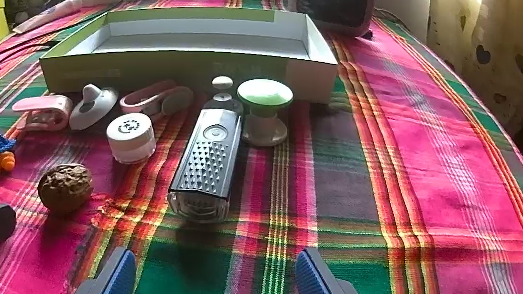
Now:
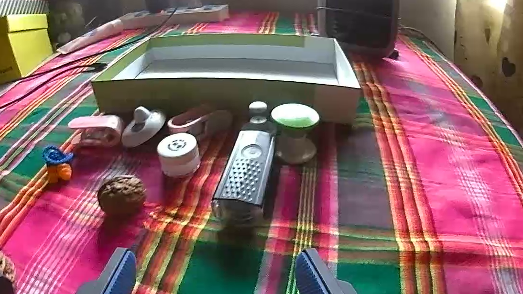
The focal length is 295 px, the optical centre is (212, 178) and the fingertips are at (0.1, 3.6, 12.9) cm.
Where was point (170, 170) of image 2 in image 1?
[122, 156]
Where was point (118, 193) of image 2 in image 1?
[59, 186]
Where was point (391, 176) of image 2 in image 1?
[373, 161]
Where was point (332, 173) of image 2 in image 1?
[308, 157]
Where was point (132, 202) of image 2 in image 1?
[77, 195]
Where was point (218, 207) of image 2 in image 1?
[176, 200]
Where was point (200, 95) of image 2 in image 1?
[157, 70]
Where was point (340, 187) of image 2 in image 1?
[317, 174]
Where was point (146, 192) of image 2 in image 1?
[92, 183]
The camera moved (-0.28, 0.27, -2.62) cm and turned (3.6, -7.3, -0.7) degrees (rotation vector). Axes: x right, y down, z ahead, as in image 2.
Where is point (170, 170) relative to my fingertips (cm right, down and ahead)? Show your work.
Match in image 1: (122, 156)
Lens distortion: small
Corrected for the turn = (122, 156) rotated by (-3.6, 7.3, 0.7) degrees = (162, 174)
Shift in x = 162 - 170 = -8 px, too small to triangulate
Depth: about 19.4 cm
Right of the camera = (x - centre x) * depth / focal length = (170 - 212) * 19.4 / 295 = -2.8 cm
Down from the camera = (y - centre y) * depth / focal length = (170 - 178) * 19.4 / 295 = -0.5 cm
From the fingertips = (right, down, depth) - fingertips = (-2.8, -0.5, 19.4) - (0.1, 3.6, 12.9) = (-2.9, -4.1, 6.5) cm
Between the fingers? no
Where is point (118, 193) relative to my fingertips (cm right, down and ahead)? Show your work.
Match in image 1: (59, 186)
Lens distortion: too large to triangulate
Depth: about 16.2 cm
Right of the camera: about -5.4 cm
Down from the camera: about 0.9 cm
From the fingertips = (right, down, depth) - fingertips = (-5.4, 0.9, 16.2) - (0.1, 3.6, 12.9) = (-5.5, -2.7, 3.3) cm
Between the fingers? no
